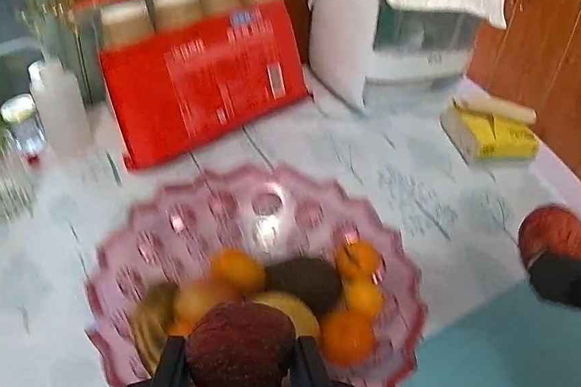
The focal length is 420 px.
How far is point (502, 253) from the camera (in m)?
0.432
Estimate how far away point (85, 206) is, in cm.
47.4
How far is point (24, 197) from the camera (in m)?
0.468
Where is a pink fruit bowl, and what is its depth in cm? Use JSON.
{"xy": [275, 214], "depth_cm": 41.8}
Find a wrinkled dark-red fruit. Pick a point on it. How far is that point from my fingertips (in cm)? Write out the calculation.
Where the fingertips would meet: at (232, 353), depth ≈ 13.1 cm
Wrinkled dark-red fruit: at (241, 346), depth ≈ 10.2 cm
Ahead = object depth − fingertip depth = 10.2 − 13.1 = -2.9 cm
Right of the fingertips ≈ 0.2 cm
Down from the fingertips ≈ -0.9 cm
Straight-line distance = √(ahead² + right² + down²) = √((-2.9)² + 0.2² + (-0.9)²) = 3.0 cm
